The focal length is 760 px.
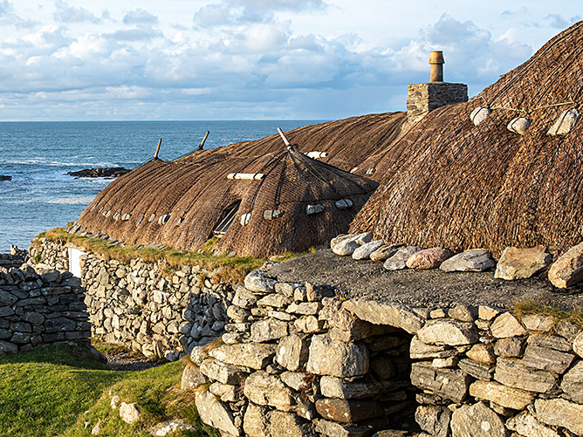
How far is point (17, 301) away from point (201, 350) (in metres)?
5.62

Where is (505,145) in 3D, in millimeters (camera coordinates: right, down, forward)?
(2416, -845, 9002)

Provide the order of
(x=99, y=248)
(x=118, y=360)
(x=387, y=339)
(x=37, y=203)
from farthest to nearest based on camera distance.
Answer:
(x=37, y=203)
(x=99, y=248)
(x=118, y=360)
(x=387, y=339)

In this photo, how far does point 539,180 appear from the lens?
27.5ft

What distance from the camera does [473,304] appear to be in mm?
7263

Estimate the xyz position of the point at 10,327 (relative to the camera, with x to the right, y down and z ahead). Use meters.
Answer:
(-5.20, 2.03, 13.70)

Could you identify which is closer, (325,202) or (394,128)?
(325,202)

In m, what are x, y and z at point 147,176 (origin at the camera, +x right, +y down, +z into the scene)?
(-4.95, -1.43, 25.66)

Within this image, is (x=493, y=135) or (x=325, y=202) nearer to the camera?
(x=493, y=135)

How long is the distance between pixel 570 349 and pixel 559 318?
0.25 meters

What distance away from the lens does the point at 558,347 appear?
21.7ft

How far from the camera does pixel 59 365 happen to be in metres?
12.8

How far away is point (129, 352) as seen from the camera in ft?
61.0

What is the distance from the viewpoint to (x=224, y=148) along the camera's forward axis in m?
29.3

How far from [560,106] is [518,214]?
141cm

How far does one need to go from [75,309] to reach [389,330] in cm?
803

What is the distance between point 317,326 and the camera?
8317mm

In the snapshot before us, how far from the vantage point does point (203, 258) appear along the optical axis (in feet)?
59.4

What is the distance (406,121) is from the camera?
2417 centimetres

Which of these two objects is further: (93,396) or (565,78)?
(93,396)

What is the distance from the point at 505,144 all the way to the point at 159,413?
5.21 meters

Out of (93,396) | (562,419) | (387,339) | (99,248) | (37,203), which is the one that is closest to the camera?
(562,419)

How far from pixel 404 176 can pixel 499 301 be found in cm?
293
